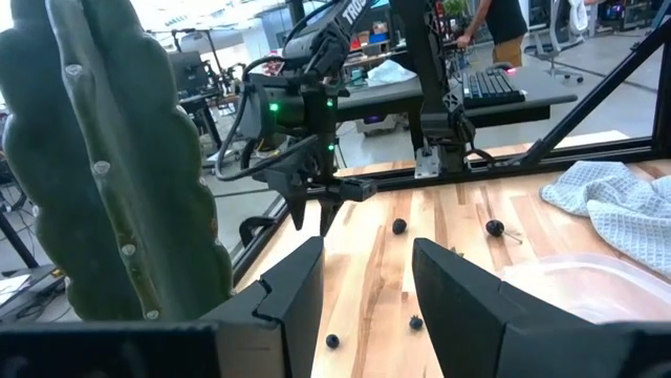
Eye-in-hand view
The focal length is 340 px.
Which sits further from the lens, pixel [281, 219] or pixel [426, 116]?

Pixel [281, 219]

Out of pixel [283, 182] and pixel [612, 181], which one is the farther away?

Pixel [612, 181]

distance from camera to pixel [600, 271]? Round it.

About 0.46m

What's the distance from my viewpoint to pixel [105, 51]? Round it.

About 0.17m

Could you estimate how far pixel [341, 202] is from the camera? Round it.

About 0.50m

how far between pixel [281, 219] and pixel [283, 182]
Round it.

About 0.56m

